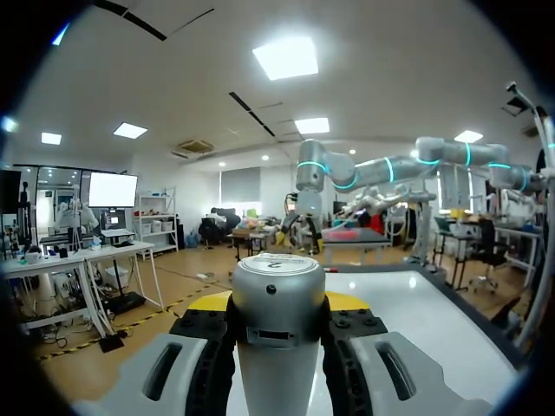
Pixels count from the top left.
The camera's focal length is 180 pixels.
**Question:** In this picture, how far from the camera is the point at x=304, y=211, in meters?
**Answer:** ~0.562 m.

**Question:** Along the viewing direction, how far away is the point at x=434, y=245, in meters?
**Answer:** ~1.938 m.

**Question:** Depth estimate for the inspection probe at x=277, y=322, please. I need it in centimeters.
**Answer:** ~7.4 cm.

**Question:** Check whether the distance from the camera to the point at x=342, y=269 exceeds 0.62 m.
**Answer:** Yes.

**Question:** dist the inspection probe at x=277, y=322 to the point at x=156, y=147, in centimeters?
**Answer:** ~478.6 cm.

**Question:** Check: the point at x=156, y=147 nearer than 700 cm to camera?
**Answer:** Yes.

